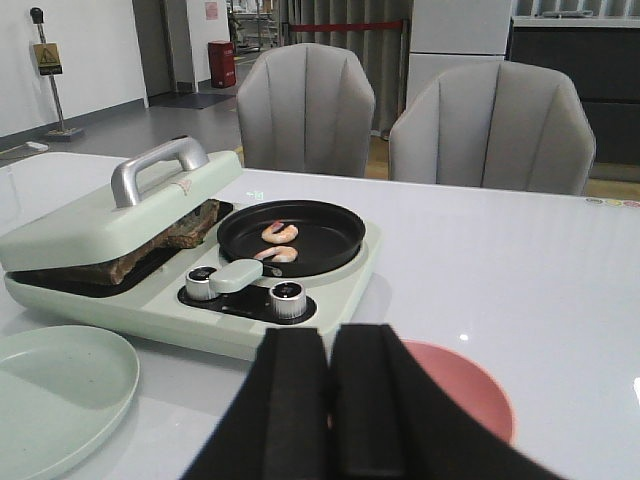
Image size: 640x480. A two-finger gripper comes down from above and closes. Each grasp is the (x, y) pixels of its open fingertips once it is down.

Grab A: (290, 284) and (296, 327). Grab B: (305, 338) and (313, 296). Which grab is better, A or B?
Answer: A

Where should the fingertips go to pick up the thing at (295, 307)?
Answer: [[288, 328], [306, 286]]

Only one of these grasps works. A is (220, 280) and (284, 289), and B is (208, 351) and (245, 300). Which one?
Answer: A

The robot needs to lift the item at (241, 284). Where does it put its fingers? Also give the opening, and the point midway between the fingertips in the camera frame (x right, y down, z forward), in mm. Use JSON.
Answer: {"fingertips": [[208, 324], [266, 274]], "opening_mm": 89, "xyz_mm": [-69, 61, 435]}

